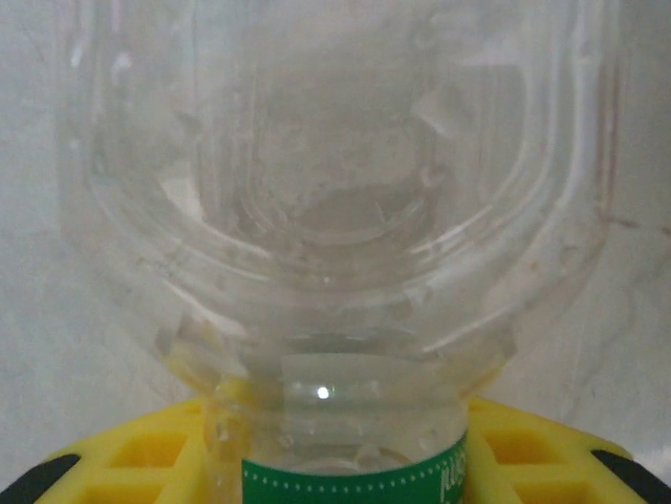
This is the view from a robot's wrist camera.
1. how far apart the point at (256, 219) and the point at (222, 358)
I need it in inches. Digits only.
1.2
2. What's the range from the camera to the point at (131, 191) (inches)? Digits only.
3.5
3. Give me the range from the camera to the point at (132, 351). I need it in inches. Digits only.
3.7
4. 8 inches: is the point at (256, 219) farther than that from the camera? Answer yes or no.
no
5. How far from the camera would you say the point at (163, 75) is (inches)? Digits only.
3.5
